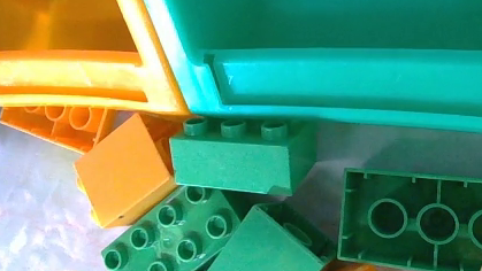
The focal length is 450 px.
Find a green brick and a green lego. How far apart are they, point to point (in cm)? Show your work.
Green brick: pixel (232, 154), depth ≈ 16.0 cm
Green lego: pixel (445, 225), depth ≈ 14.8 cm
Offset in the image plane ≈ 7.5 cm
Depth offset = 16.0 − 14.8 = 1.2 cm
Total distance = √(offset in the image plane² + depth offset²) = √(7.5² + 1.2²) = 7.6 cm
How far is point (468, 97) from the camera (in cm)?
13.1
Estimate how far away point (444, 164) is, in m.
0.167
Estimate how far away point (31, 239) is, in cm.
23.2
